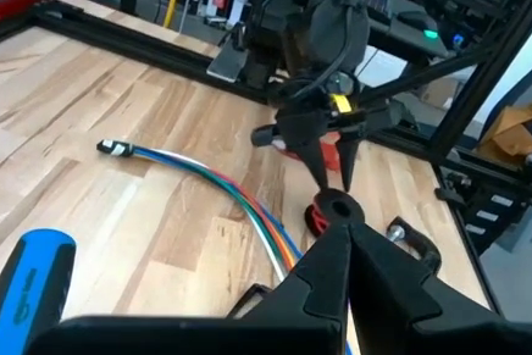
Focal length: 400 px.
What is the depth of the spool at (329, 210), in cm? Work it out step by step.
Actual size ≈ 6.6 cm
Edges: (305, 218), (355, 202)
Apparent size = √((355 - 305)² + (218 - 202)²) = 52 px
Distance = focal length × actual size / apparent size = 400 × 6.6 / 52 = 50.8 cm
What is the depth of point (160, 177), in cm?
46.8
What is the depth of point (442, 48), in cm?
104.7
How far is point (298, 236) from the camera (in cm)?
47.4
